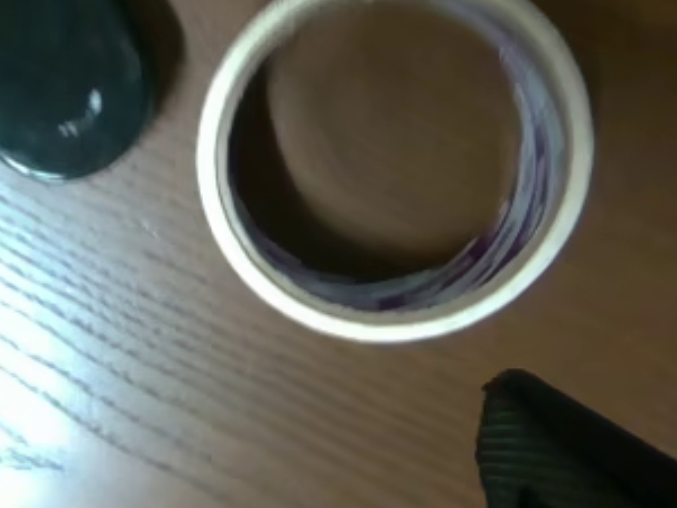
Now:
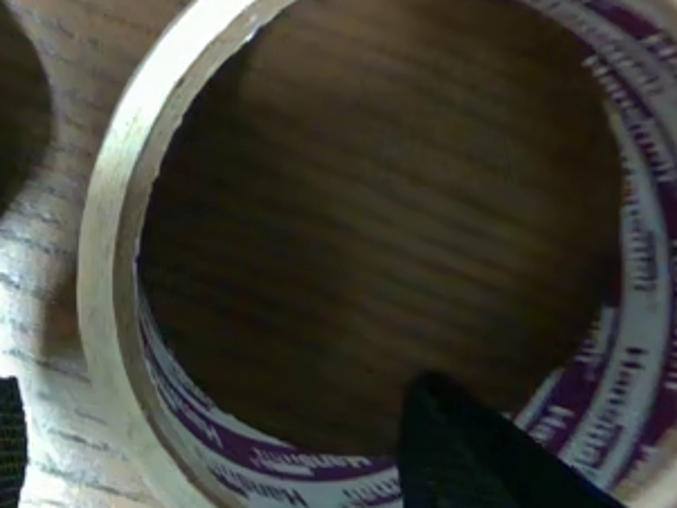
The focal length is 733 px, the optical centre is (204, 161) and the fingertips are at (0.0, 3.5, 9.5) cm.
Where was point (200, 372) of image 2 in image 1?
[256, 214]
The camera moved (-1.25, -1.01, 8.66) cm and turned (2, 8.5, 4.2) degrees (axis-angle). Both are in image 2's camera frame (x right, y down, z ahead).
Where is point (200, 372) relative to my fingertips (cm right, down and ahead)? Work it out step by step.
Same point in image 1: (256, 214)
Lens distortion: small
Without the rotation = (256, 214) rotated by (-2, -8.5, -4.2) degrees = (152, 240)
Parallax in y = 240 - 372 = -132 px
Pixels from centre = 240 - 161 = 79 px
Depth = (focal length * move down - pixels from centre * move ahead) / parallax = (733 * (-1.01) - 79 * 8.66) / (-132) = (-740.33 - 684.14) / (-132) = -1424.47 / (-132) = 10.8 cm
Right of the camera = (x - centre x) * depth / focal length = (200 - 204) * 10.8 / 733 = -0.1 cm
Down from the camera = (y - centre y) * depth / focal length = (372 - 161) * 10.8 / 733 = 3.1 cm
From the fingertips = (right, down, depth) - fingertips = (-0.1, 3.1, 10.8) - (0.0, 3.5, 9.5) = (-0.1, -0.4, 1.3) cm
Between the fingers? maybe
